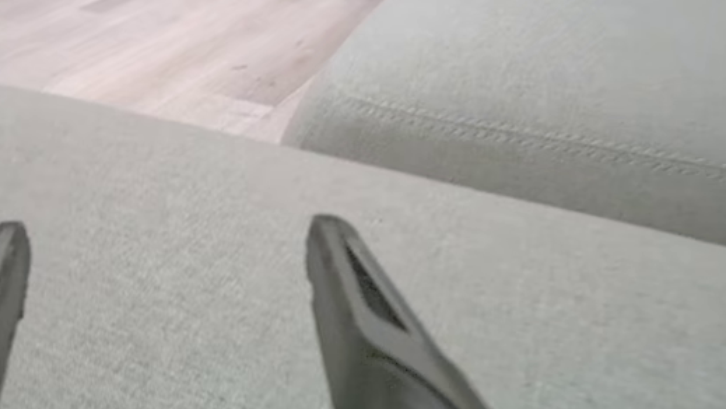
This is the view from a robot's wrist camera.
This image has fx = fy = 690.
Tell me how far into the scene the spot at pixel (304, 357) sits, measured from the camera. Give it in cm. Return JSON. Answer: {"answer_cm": 20.0}
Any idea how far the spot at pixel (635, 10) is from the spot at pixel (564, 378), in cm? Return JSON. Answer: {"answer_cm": 44.7}
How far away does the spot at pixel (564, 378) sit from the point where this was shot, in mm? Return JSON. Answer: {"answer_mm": 211}
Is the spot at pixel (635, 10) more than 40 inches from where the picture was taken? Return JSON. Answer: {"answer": false}
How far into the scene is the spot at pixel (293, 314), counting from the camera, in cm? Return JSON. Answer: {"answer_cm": 21.6}
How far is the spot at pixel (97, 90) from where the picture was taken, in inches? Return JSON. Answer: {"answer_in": 48.7}
